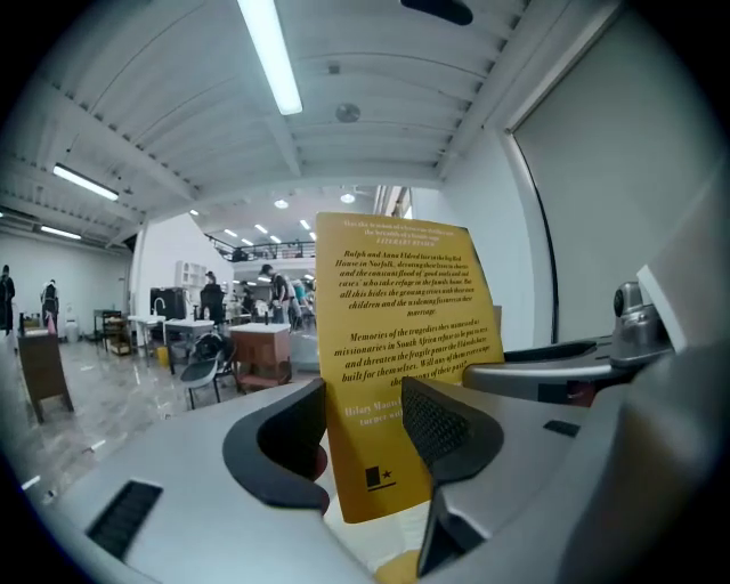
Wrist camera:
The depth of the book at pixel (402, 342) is 10.7 cm.
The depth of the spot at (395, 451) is 8.9 cm.
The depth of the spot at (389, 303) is 11.0 cm.
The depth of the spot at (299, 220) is 513.0 cm.
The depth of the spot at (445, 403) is 6.0 cm.
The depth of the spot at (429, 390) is 7.4 cm.
